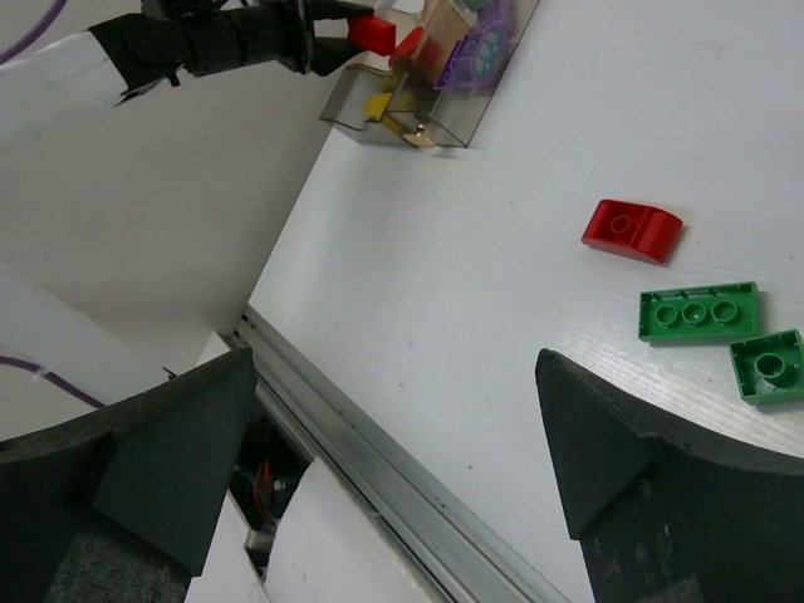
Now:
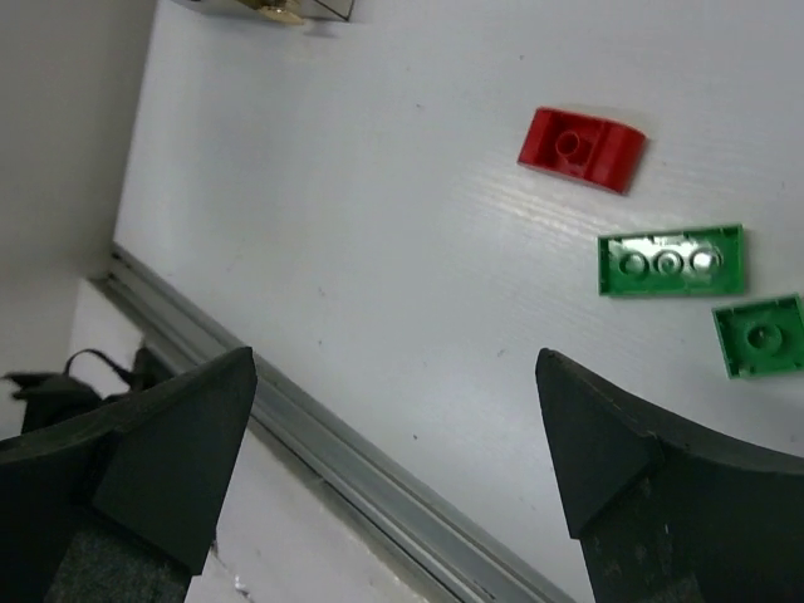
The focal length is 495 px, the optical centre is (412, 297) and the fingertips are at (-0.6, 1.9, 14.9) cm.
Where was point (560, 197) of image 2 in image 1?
[613, 267]
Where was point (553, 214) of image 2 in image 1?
[606, 278]
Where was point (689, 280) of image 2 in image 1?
[712, 326]
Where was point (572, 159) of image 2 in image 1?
[623, 235]
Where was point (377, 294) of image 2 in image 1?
[456, 343]
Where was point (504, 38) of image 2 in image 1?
[582, 158]
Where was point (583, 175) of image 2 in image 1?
[630, 245]
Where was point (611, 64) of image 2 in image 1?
[659, 175]
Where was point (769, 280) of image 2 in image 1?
[778, 327]
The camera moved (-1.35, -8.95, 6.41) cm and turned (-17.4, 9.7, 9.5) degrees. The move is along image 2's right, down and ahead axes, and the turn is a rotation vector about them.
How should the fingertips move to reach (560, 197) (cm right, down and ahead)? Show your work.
Match in image 1: (613, 267)
Lens distortion: small
With the camera's turn undone = (613, 267) rotated by (17.4, -9.7, -9.5) degrees = (511, 87)
Shift in y = 87 - 197 = -110 px
Pixels from centre = 87 - 297 = -210 px
Depth = (focal length × move down - pixels from centre × move ahead) / shift = (495 × (-8.95) - (-210) × 6.41) / (-110) = (-4430.25 - (-1346.1)) / (-110) = -3084.15 / (-110) = 28.0 cm
Right of the camera = (x - centre x) × depth / focal length = (560 - 412) × 28.0 / 495 = 8.4 cm
Down from the camera = (y - centre y) × depth / focal length = (197 - 297) × 28.0 / 495 = -5.7 cm
From the fingertips = (right, down, depth) - fingertips = (8.4, -5.7, 28.0) - (-0.6, 1.9, 14.9) = (9.0, -7.6, 13.1) cm
Would the fingertips close on that exact spot? no
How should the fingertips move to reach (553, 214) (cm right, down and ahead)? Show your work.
Match in image 1: (606, 278)
Lens distortion: small
With the camera's turn undone = (606, 278) rotated by (17.4, -9.7, -9.5) degrees = (506, 100)
Shift in y = 100 - 214 = -114 px
Pixels from centre = 100 - 297 = -197 px
Depth = (focal length × move down - pixels from centre × move ahead) / shift = (495 × (-8.95) - (-197) × 6.41) / (-114) = (-4430.25 - (-1262.77)) / (-114) = -3167.48 / (-114) = 27.8 cm
Right of the camera = (x - centre x) × depth / focal length = (553 - 412) × 27.8 / 495 = 7.9 cm
Down from the camera = (y - centre y) × depth / focal length = (214 - 297) × 27.8 / 495 = -4.7 cm
From the fingertips = (right, down, depth) - fingertips = (7.9, -4.7, 27.8) - (-0.6, 1.9, 14.9) = (8.5, -6.6, 12.9) cm
Would the fingertips close on that exact spot? no
